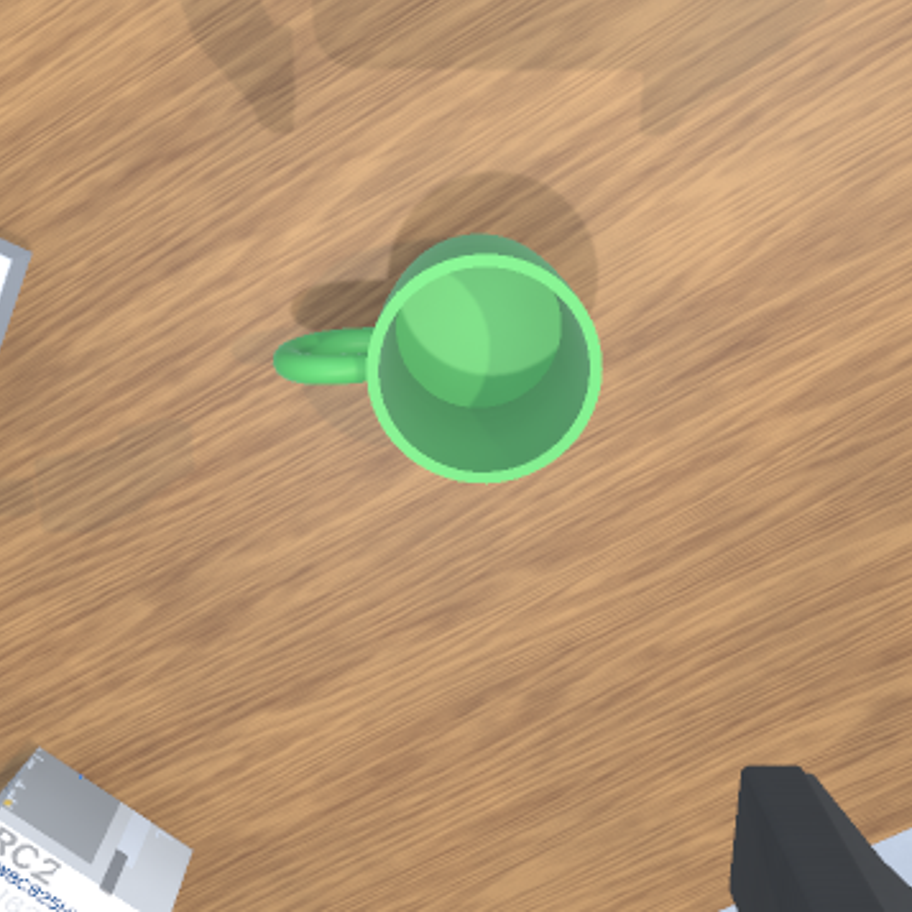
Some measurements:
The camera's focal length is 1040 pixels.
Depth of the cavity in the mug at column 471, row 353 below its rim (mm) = 70
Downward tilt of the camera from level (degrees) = 71
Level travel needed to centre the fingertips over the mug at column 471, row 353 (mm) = 24
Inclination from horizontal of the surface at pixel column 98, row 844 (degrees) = 90
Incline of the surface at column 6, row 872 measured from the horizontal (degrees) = 0
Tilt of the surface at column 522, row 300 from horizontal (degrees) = 0
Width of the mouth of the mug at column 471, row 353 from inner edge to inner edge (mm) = 67
